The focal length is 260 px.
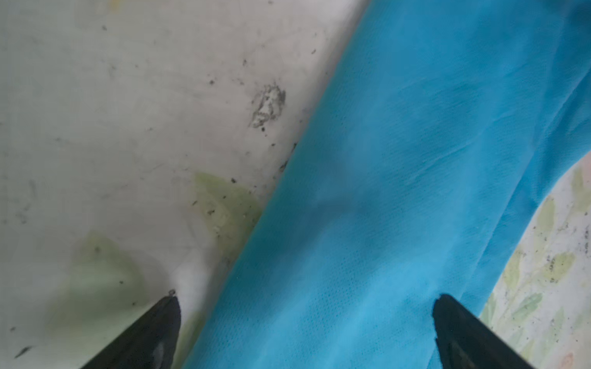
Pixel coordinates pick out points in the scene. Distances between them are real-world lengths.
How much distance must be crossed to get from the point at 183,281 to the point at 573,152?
0.771ft

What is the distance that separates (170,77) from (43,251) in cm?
6.7

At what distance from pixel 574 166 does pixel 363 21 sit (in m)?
0.218

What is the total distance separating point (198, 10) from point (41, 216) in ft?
0.264

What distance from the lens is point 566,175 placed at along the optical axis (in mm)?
191

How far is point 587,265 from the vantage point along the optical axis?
0.803 feet

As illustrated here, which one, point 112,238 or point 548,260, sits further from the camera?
point 548,260

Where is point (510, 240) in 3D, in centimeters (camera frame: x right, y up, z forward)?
(14.2, -3.4, 16.7)

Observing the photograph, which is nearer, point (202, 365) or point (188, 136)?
point (188, 136)

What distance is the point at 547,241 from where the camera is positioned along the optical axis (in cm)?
20.7

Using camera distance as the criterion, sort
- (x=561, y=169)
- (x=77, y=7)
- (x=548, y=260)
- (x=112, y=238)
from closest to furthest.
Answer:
(x=77, y=7), (x=112, y=238), (x=561, y=169), (x=548, y=260)

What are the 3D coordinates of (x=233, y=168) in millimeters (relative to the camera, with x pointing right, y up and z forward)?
(-24, 7, 104)

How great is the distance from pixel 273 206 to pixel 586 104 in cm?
20.0

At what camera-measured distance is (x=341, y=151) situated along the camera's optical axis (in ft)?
0.369

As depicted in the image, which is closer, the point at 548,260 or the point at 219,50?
the point at 219,50

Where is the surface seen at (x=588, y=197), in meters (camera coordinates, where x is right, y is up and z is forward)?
(0.254, -0.010, 0.214)

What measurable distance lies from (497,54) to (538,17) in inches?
1.28

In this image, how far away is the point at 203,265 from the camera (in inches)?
4.37

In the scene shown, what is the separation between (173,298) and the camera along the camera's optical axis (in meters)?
0.096

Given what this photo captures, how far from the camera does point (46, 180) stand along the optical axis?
0.282 ft

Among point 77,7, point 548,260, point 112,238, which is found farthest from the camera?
point 548,260

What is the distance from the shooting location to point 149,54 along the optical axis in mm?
85

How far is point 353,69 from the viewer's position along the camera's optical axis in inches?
4.13
